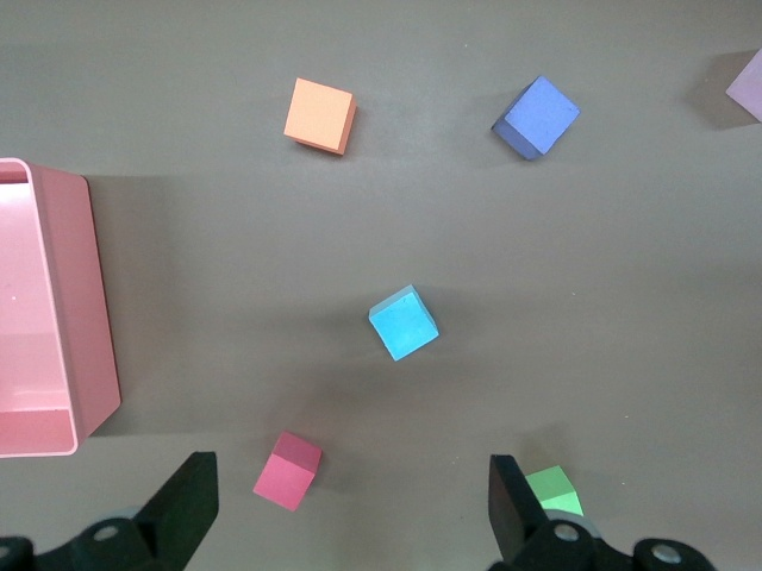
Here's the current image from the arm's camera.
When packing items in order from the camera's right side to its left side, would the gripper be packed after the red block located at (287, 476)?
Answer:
no
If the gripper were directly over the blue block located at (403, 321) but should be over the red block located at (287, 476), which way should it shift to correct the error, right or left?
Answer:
left
